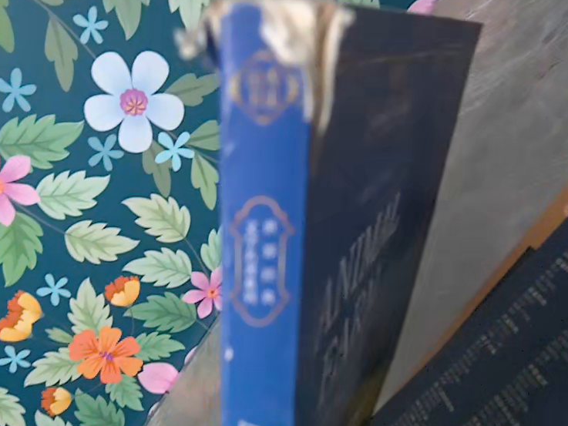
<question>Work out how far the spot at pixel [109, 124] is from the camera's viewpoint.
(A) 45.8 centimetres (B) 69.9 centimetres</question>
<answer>A</answer>
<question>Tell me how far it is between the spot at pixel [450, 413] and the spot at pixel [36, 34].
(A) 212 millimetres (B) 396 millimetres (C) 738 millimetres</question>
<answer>B</answer>
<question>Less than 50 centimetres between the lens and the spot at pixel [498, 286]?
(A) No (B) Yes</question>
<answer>B</answer>
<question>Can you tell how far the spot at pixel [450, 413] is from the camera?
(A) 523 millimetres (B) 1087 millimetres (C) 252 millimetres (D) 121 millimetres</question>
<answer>C</answer>
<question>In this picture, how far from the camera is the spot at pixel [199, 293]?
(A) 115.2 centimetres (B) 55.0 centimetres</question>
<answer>B</answer>
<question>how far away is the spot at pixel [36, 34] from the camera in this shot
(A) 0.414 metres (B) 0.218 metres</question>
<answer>A</answer>
